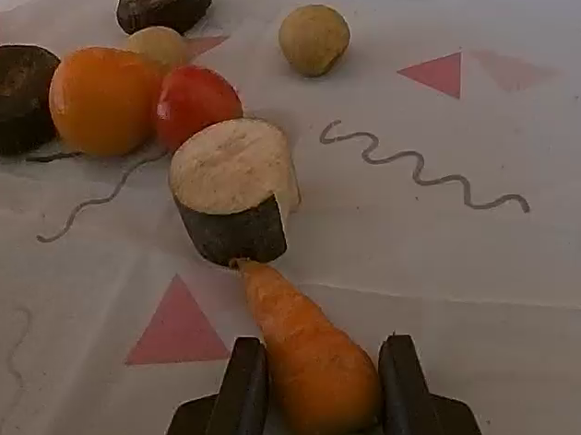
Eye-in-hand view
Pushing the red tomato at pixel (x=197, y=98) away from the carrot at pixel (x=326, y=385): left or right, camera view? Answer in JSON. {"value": "left"}
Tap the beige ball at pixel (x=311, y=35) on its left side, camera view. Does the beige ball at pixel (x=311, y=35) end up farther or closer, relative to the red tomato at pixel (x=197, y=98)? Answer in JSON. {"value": "farther"}
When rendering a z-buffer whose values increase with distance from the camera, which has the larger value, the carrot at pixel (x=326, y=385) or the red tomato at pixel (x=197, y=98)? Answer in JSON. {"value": "the red tomato"}
